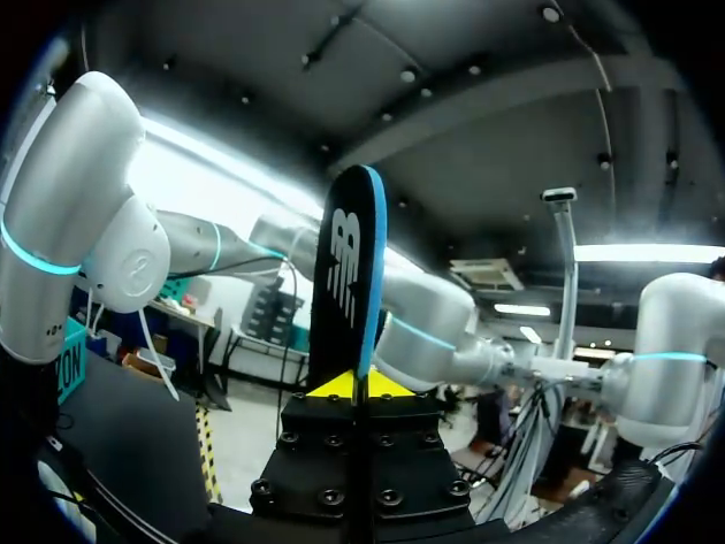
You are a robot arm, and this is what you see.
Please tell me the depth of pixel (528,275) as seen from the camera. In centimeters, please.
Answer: 363 cm
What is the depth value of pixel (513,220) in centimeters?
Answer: 283 cm
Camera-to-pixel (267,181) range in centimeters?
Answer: 272 cm
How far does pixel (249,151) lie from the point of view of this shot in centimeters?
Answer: 256 cm
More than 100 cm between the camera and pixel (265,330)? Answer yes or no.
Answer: Yes
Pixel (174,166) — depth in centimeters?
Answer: 221 cm
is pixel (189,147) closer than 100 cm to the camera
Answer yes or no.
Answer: No
